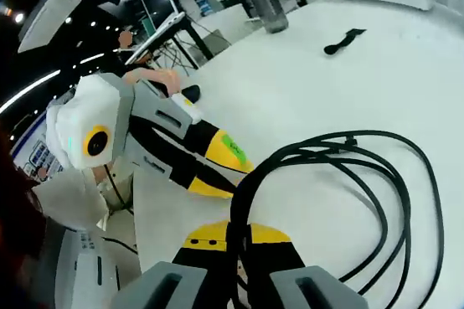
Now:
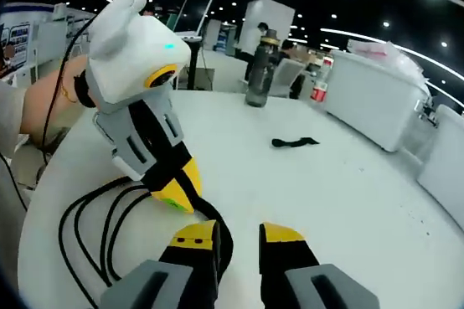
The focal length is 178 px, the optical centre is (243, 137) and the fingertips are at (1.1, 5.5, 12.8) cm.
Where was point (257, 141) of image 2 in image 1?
[309, 58]
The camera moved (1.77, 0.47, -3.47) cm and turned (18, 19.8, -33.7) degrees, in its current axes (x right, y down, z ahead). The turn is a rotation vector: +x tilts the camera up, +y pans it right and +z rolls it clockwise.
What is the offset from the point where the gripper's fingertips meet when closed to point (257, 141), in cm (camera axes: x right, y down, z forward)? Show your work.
Match in image 1: (309, 58)
Lens distortion: too large to triangulate
Depth ≈ 35.2 cm
Right of the camera = (x - centre x) · depth / focal length = (257 - 243) · 35.2 / 178 = 2.8 cm
Down from the camera = (y - centre y) · depth / focal length = (141 - 137) · 35.2 / 178 = 0.8 cm
Offset = (right, down, depth) - fingertips = (2.8, 0.8, 35.2) - (1.1, 5.5, 12.8) = (1.7, -4.7, 22.4) cm
Between the fingers? no
